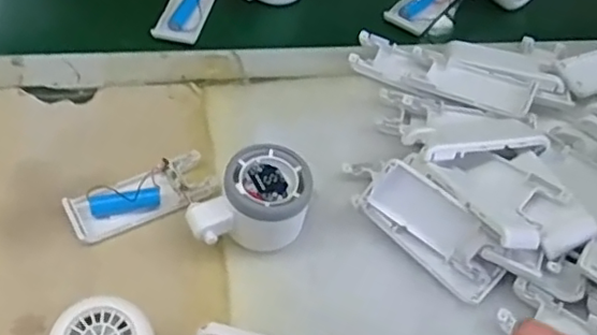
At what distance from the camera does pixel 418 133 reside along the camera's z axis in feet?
1.57

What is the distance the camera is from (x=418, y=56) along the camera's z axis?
0.55 metres

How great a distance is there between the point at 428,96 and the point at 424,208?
12.9cm

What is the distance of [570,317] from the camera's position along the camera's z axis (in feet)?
1.37

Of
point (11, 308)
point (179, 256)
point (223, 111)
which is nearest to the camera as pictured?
point (11, 308)

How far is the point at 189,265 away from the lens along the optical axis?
425mm

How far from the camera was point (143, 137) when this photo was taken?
0.49 metres

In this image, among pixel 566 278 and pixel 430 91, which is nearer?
pixel 566 278

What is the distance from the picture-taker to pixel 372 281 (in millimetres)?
438

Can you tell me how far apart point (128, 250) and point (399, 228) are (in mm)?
191

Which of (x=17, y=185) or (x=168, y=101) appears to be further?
(x=168, y=101)

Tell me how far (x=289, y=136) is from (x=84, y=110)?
0.557ft

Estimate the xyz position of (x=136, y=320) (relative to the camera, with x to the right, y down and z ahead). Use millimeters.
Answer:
(-91, 86, 344)

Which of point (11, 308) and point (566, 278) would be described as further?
point (566, 278)

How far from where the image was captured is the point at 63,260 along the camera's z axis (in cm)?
40.9

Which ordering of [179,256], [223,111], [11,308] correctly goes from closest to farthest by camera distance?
1. [11,308]
2. [179,256]
3. [223,111]

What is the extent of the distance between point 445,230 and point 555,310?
0.292 feet

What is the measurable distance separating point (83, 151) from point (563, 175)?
36.8 centimetres

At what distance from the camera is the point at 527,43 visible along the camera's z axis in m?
0.60

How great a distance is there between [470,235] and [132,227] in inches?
9.25

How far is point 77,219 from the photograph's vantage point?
0.42 meters

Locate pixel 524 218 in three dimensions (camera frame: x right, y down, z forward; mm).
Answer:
(157, 36, 441)

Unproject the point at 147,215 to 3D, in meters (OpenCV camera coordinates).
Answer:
(-0.108, 0.034, 0.439)
